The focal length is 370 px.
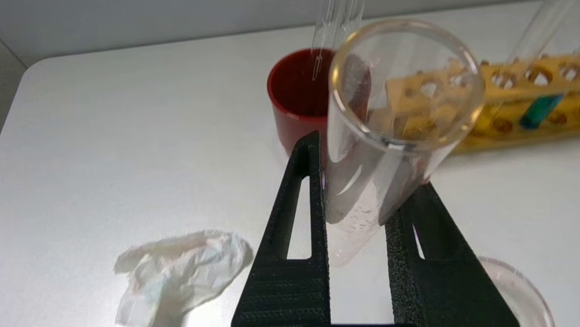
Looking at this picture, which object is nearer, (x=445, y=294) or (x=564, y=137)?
(x=445, y=294)

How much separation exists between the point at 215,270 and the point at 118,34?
32.1 cm

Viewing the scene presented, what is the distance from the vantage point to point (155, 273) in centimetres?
31.9

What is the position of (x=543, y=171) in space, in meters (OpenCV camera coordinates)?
(0.247, 0.008, 0.345)

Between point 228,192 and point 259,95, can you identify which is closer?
point 228,192

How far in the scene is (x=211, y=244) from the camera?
33.8 cm

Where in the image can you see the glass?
(390, 142)

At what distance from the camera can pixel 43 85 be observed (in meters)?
0.46

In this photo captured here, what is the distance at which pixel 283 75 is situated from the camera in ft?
1.08

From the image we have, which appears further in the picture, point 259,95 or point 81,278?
point 259,95

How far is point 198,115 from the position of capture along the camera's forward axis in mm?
418

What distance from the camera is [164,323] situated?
312mm

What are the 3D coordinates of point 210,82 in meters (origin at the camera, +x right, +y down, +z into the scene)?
(-0.092, -0.094, 0.441)

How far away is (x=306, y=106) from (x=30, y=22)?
1.127 ft

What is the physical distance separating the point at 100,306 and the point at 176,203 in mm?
105

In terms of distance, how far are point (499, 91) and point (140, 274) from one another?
1.078 feet

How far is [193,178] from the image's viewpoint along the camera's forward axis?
0.38 m

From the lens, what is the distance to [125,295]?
31.8cm
